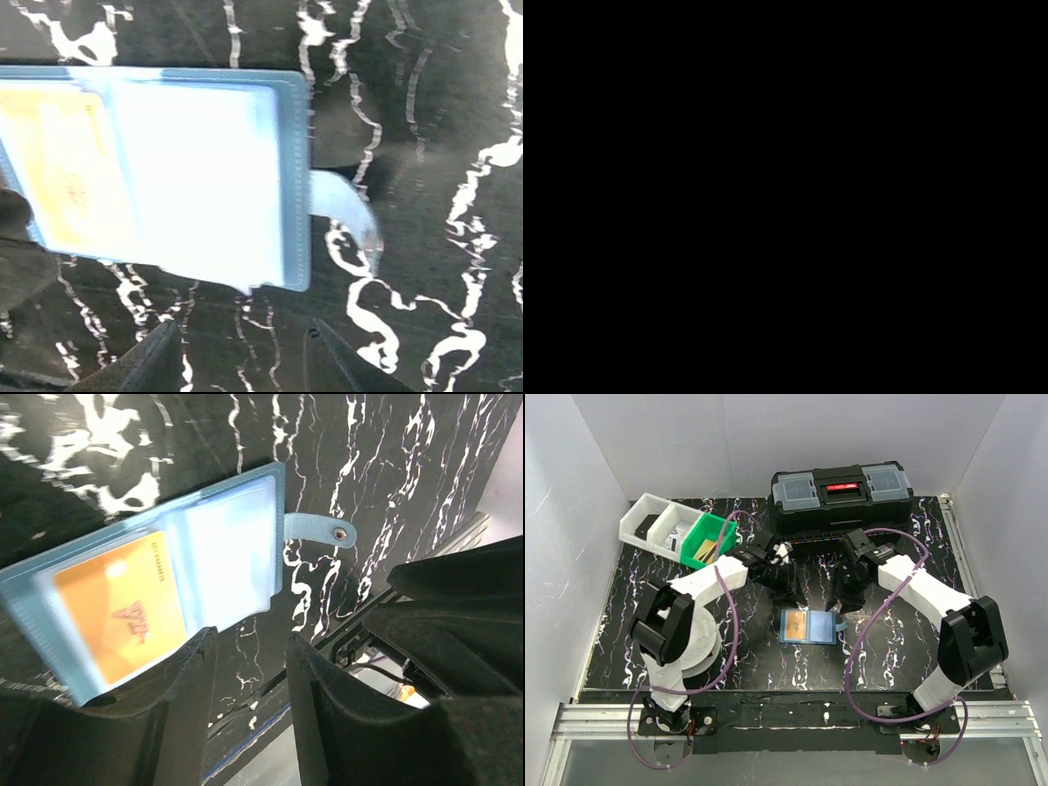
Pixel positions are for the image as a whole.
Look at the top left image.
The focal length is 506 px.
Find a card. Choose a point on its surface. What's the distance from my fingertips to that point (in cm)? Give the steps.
Where the fingertips would meet: at (240, 328), depth ≈ 14.9 cm
Card: at (62, 165), depth ≈ 23.7 cm
Ahead = object depth − fingertip depth = 23.7 − 14.9 = 8.8 cm
Right of the fingertips ≈ -8.6 cm
Down from the fingertips ≈ -6.5 cm
Straight-line distance = √(ahead² + right² + down²) = √(8.8² + (-8.6)² + (-6.5)²) = 13.9 cm
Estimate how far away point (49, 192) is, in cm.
25.2
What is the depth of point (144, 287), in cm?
28.9
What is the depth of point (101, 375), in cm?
10.0
